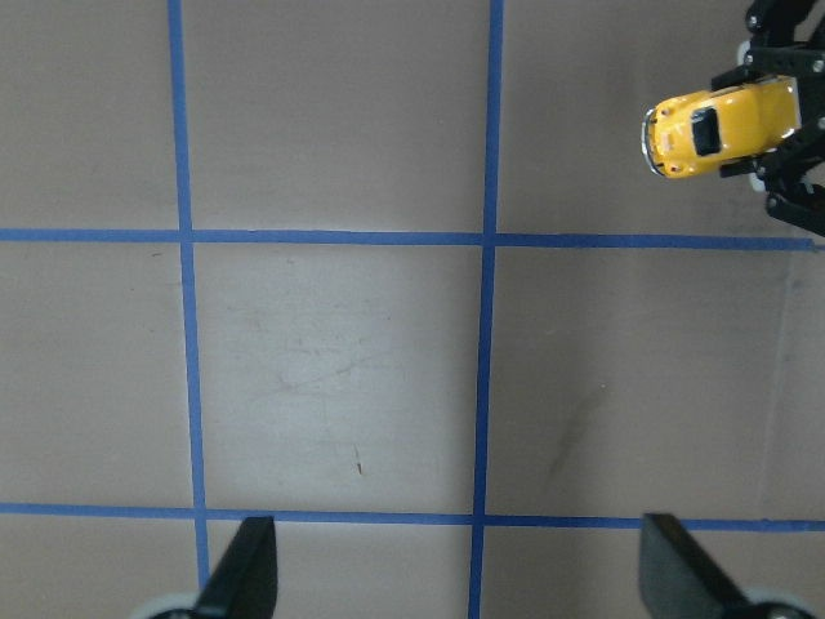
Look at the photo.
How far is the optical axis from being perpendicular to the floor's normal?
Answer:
80 deg
